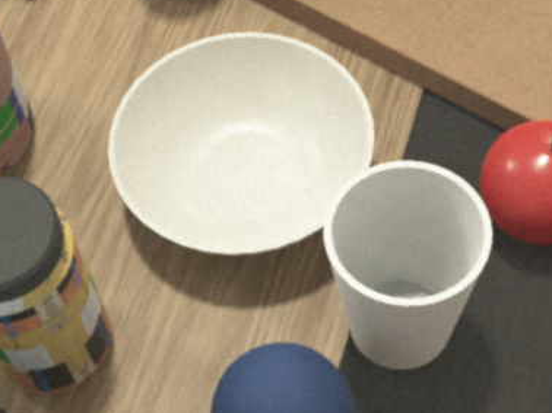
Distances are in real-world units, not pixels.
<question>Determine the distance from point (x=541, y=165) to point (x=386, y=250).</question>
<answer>8.6 centimeters</answer>
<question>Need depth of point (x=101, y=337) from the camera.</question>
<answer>56.6 centimeters</answer>
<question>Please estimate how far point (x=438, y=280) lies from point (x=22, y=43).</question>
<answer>30.0 centimeters</answer>
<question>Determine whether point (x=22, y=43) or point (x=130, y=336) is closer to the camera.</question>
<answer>point (x=130, y=336)</answer>
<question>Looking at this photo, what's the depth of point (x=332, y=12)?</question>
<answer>66.6 centimeters</answer>
